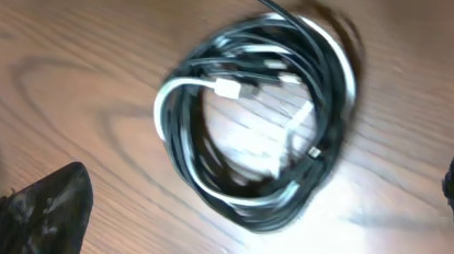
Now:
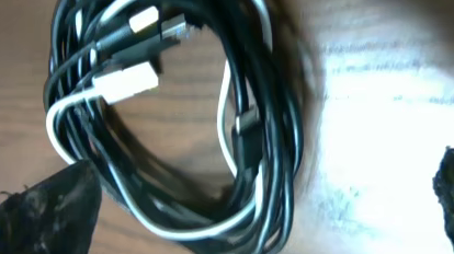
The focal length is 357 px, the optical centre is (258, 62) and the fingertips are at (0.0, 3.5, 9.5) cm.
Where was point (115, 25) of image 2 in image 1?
[253, 58]
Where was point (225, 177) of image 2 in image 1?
[254, 174]
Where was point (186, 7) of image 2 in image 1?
[304, 73]
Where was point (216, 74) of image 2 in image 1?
[292, 115]
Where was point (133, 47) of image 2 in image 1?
[254, 74]
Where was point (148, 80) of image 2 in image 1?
[245, 95]
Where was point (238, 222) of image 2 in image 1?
[252, 206]
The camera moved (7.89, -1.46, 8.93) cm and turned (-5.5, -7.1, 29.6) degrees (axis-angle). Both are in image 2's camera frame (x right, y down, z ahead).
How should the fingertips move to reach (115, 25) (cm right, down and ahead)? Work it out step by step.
Match in image 1: (253, 58)
Lens distortion: small
With the camera's turn undone = (253, 58) rotated by (5.5, 7.1, -29.6) degrees = (285, 17)
Disparity in x = 285 − 115 = 170 px
Pixels from centre = 285 − 258 = 27 px
Depth = (focal length × move right − pixels from centre × move ahead) ÷ disparity = (357 × 7.89 − 27 × 8.93) ÷ 170 = (2816.73 − 241.11) ÷ 170 = 2575.62 ÷ 170 = 15.2 cm
Right of the camera = (x − centre x) × depth ÷ focal length = (115 − 258) × 15.2 ÷ 357 = -6.1 cm
Down from the camera = (y − centre y) × depth ÷ focal length = (25 − 62) × 15.2 ÷ 357 = -1.6 cm
Offset = (right, down, depth) − fingertips = (-6.1, -1.6, 15.2) − (0.0, 3.5, 9.5) = (-6.1, -5.1, 5.7) cm
Between the fingers? no
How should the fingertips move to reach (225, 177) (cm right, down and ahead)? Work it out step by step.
Match in image 1: (254, 174)
Lens distortion: small
With the camera's turn undone = (254, 174) rotated by (5.5, 7.1, -29.6) degrees = (343, 117)
Disparity in x = 343 − 225 = 118 px
Pixels from centre = 343 − 258 = 85 px
Depth = (focal length × move right − pixels from centre × move ahead) ÷ disparity = (357 × 7.89 − 85 × 8.93) ÷ 118 = (2816.73 − 759.05) ÷ 118 = 2057.68 ÷ 118 = 17.4 cm
Right of the camera = (x − centre x) × depth ÷ focal length = (225 − 258) × 17.4 ÷ 357 = -1.6 cm
Down from the camera = (y − centre y) × depth ÷ focal length = (177 − 62) × 17.4 ÷ 357 = 5.6 cm
Offset = (right, down, depth) − fingertips = (-1.6, 5.6, 17.4) − (0.0, 3.5, 9.5) = (-1.6, 2.1, 7.9) cm
Between the fingers? no
